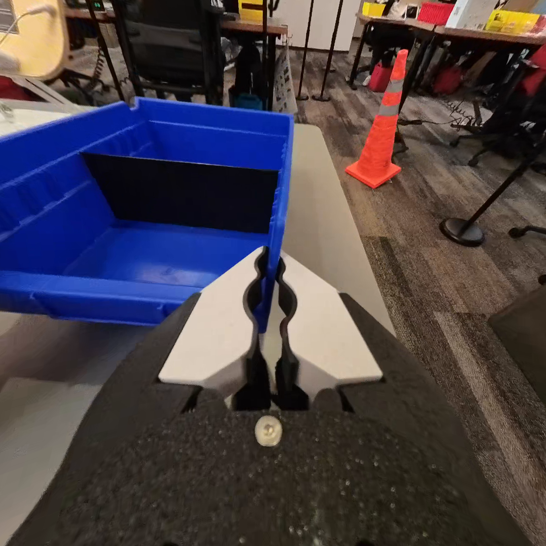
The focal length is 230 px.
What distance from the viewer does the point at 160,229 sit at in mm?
261

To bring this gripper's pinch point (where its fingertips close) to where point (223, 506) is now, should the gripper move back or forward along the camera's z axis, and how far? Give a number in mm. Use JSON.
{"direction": "back", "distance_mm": 112}

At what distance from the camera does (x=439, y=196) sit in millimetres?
1673

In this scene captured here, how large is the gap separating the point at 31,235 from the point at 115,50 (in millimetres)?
5430

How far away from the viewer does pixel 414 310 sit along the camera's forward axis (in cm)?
104.6

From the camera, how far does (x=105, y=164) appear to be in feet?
0.732

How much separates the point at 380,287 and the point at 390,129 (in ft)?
3.468

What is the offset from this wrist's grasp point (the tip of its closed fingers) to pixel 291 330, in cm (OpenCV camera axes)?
(0.7, 3.5, -7.4)

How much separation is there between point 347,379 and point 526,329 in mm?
1279

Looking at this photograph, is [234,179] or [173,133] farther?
[173,133]

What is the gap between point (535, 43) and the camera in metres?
1.625

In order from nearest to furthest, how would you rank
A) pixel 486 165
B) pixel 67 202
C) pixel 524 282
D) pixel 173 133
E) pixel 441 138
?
pixel 67 202, pixel 173 133, pixel 524 282, pixel 486 165, pixel 441 138

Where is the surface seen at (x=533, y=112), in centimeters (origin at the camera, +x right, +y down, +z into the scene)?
(194.3, -119.8, 171.0)

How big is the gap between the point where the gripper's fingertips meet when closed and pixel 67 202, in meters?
0.203

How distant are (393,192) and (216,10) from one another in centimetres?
153.4

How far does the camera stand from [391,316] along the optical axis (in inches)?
40.11

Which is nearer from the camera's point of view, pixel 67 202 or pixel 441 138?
pixel 67 202

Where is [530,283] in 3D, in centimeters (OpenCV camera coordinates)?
(134.1, 5.7, 119.3)

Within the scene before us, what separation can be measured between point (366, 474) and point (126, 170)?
11.02 inches

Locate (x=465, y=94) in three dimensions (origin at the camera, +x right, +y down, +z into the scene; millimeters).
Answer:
(2978, -2762, 3546)

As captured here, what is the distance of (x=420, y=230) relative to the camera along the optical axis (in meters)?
1.410

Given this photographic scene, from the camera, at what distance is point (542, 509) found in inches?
25.95

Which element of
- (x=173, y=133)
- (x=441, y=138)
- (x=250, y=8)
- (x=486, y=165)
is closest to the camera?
(x=173, y=133)

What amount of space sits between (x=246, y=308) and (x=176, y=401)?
0.038 m

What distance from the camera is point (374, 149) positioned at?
155.6 centimetres

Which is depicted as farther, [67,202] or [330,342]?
[67,202]

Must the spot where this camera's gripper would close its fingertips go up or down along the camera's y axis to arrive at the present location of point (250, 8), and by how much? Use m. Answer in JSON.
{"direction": "up", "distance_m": 2.001}
